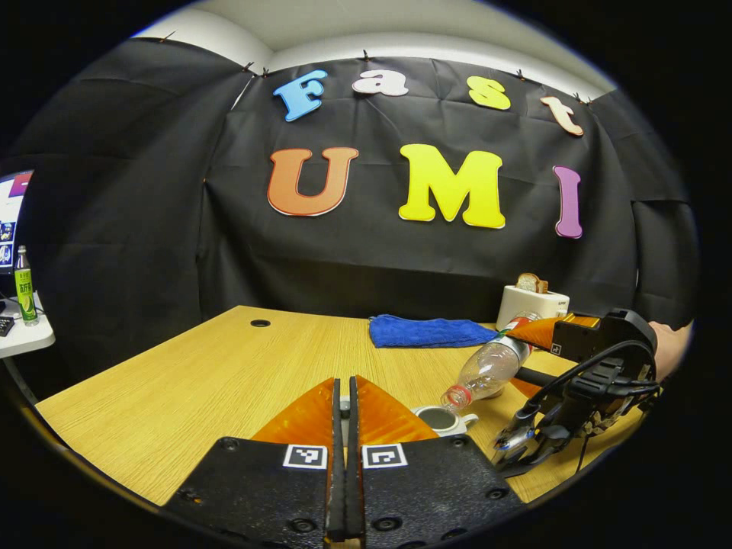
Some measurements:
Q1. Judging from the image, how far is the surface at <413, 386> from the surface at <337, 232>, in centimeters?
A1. 51 centimeters

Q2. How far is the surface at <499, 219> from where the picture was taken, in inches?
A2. 25 inches

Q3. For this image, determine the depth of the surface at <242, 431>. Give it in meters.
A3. 0.17 meters

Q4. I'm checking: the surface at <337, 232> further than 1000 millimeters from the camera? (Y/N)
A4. N

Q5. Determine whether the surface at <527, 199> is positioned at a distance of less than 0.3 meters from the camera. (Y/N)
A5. N

